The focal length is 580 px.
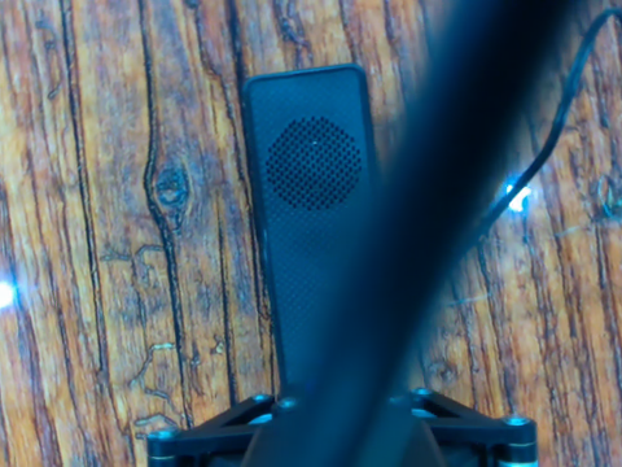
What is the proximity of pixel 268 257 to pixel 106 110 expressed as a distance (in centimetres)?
13.6

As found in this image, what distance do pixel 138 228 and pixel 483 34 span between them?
220 mm

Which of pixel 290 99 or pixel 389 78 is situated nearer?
pixel 290 99

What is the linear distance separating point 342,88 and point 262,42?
0.080m

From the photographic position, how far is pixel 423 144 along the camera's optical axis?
0.323 meters

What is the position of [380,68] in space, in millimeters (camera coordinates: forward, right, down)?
(322, 38, -91)

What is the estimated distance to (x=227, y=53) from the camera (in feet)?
1.077

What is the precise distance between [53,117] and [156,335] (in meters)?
0.135

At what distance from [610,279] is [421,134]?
0.437 ft

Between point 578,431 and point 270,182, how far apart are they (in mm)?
225

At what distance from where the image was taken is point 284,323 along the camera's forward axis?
0.280m

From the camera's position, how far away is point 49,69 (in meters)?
0.337

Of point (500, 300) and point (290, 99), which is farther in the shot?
point (500, 300)

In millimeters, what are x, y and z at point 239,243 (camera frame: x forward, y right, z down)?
(335, -41, 6)

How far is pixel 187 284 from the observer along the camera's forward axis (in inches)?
13.32

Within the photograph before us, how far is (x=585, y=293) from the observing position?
12.59 inches

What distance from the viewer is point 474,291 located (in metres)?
0.325

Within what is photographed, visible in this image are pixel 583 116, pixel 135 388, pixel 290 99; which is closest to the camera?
pixel 290 99

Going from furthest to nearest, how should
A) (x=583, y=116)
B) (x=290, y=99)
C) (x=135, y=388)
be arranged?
(x=135, y=388) > (x=583, y=116) > (x=290, y=99)

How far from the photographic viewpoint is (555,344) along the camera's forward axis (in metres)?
0.323

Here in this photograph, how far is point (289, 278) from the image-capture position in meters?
0.279

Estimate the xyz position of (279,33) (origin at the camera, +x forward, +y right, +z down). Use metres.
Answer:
(0.325, -0.017, -0.110)
